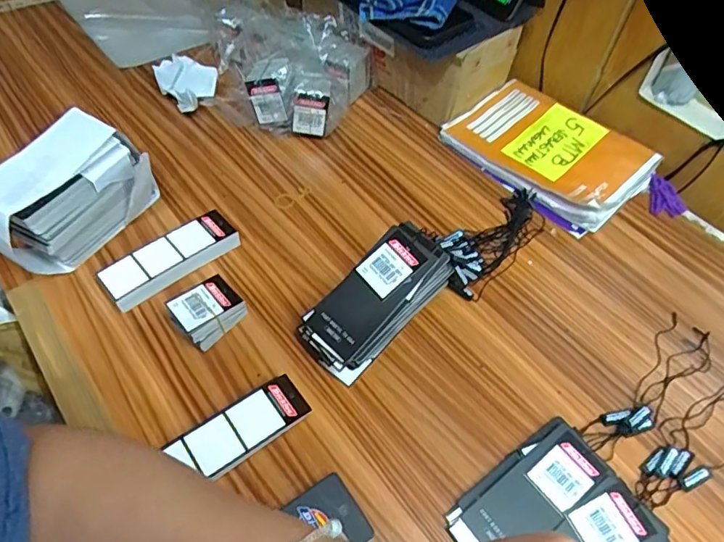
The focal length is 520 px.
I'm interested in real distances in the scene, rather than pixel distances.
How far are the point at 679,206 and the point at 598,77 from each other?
0.17 m

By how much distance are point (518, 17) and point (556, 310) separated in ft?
1.08

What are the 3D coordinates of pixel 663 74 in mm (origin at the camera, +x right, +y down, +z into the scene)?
(320, -208, 556)

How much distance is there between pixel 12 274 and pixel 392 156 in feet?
1.29

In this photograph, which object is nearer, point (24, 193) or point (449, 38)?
point (24, 193)

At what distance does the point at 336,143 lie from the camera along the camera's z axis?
0.61 metres

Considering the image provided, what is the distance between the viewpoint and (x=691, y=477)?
0.39 metres

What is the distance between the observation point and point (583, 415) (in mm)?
419

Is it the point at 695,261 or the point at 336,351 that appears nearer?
the point at 336,351

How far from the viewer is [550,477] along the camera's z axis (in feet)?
1.23

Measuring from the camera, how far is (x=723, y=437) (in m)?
0.41

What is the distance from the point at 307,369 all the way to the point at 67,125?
293mm

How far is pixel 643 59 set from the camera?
1.813 feet

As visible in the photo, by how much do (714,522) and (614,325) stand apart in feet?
0.55

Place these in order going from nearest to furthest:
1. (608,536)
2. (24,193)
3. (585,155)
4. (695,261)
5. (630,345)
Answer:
(608,536), (24,193), (630,345), (695,261), (585,155)

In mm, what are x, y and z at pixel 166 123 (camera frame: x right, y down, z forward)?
(-230, -174, 617)

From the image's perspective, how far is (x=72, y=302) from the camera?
1.494 feet

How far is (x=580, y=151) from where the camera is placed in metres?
0.59

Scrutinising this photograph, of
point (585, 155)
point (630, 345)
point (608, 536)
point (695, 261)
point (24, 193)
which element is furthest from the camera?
point (585, 155)

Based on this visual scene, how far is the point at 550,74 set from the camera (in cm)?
64.8

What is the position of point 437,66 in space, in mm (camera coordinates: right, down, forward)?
(83, -227, 582)

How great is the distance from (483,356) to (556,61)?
0.40m

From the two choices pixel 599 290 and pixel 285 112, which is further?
pixel 285 112
